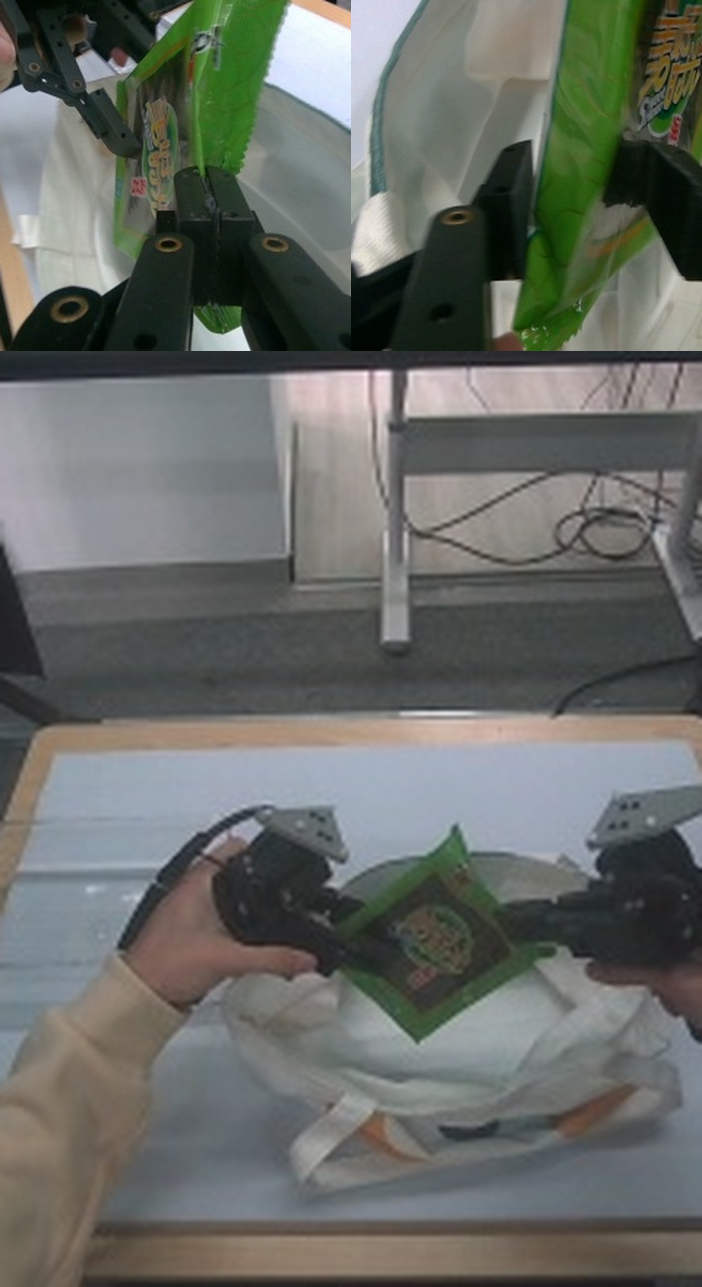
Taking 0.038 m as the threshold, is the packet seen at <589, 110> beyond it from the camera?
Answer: Yes.
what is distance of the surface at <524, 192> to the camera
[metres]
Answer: 0.092 m.
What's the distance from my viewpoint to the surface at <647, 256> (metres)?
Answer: 0.203 m.
